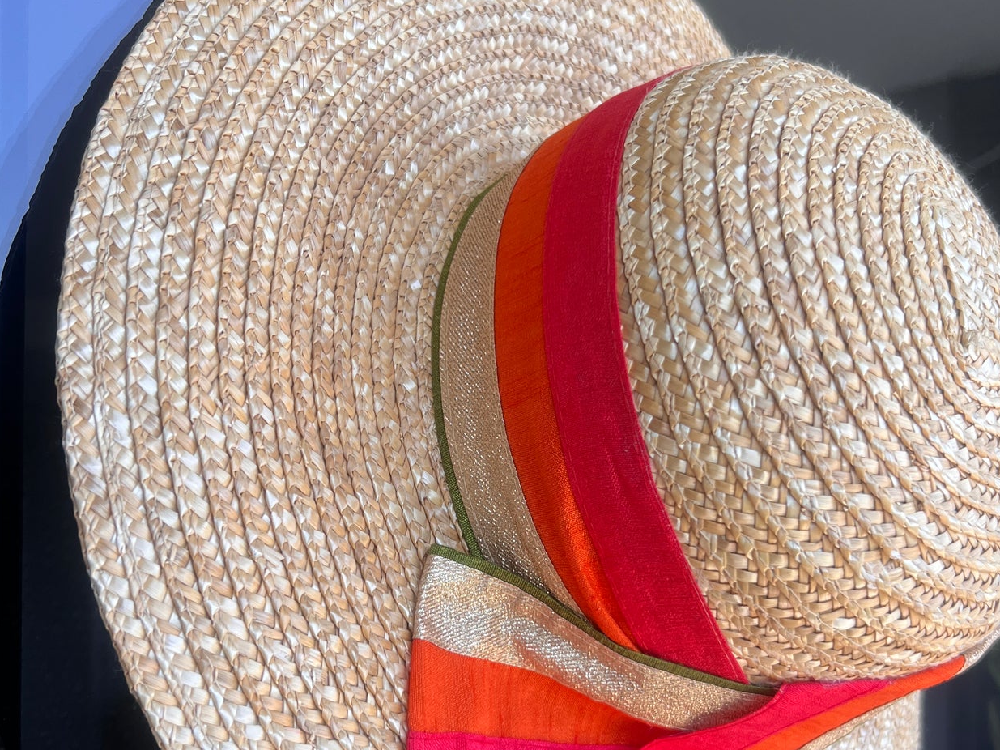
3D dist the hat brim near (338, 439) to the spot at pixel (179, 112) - 4.0 inches
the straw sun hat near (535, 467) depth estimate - 16.7 inches
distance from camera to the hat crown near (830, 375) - 15.1 inches
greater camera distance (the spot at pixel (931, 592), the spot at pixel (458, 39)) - the spot at pixel (458, 39)
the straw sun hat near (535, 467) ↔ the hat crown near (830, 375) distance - 3.5 inches
